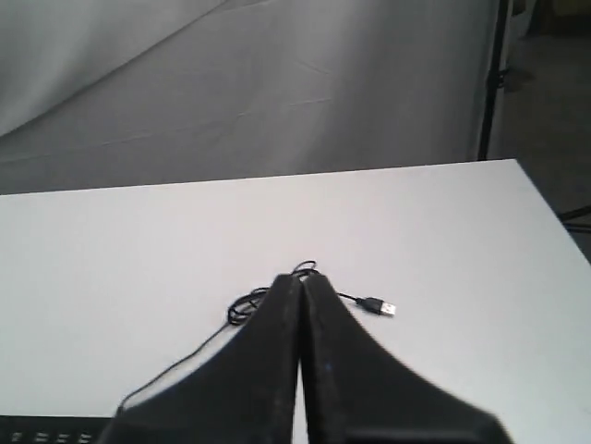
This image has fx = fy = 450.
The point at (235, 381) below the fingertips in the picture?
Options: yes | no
yes

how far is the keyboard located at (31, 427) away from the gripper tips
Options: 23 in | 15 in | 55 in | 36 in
15 in

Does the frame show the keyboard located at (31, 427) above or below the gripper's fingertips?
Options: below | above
below

